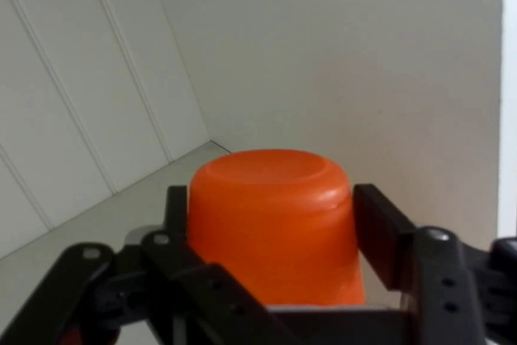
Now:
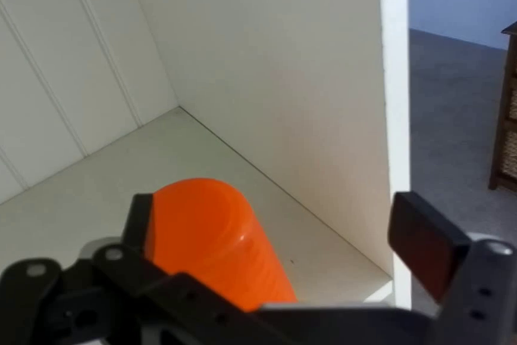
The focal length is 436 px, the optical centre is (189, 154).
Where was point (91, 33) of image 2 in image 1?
[123, 63]
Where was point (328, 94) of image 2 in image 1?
[414, 100]
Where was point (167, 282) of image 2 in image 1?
on the gripper
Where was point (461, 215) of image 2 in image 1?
hidden
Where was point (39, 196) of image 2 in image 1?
[65, 236]
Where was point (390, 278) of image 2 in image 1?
hidden
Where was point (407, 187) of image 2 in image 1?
[516, 205]
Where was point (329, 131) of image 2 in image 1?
[411, 145]
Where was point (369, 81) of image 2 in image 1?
[478, 75]
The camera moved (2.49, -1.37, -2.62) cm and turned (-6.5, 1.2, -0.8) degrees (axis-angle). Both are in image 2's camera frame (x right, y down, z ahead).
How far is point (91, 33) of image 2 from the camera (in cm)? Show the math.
Same point in image 1: (123, 63)
Lens distortion: small
Corrected for the turn = (123, 63) rotated by (6.5, -1.2, 0.8) degrees = (113, 8)
Shift in y = 8 − 33 = -25 px
Pixels from centre = 8 − 154 = -146 px
Depth = (focal length × move down − pixels from centre × move ahead) ÷ shift = (436 × (-1.37) − (-146) × (-2.62)) ÷ (-25) = (-597.32 − 382.52) ÷ (-25) = -979.84 ÷ (-25) = 39.2 cm
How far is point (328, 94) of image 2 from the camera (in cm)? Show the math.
Same point in image 1: (414, 100)
Lens distortion: small
Corrected for the turn = (414, 100) rotated by (6.5, -1.2, 0.8) degrees = (408, 53)
Shift in x = 408 − 328 = 80 px
Pixels from centre = 408 − 189 = 219 px
Depth = (focal length × move right − pixels from centre × move ahead) ÷ shift = (436 × 2.49 − 219 × (-2.62)) ÷ 80 = (1085.64 − (-573.78)) ÷ 80 = 1659.42 ÷ 80 = 20.7 cm
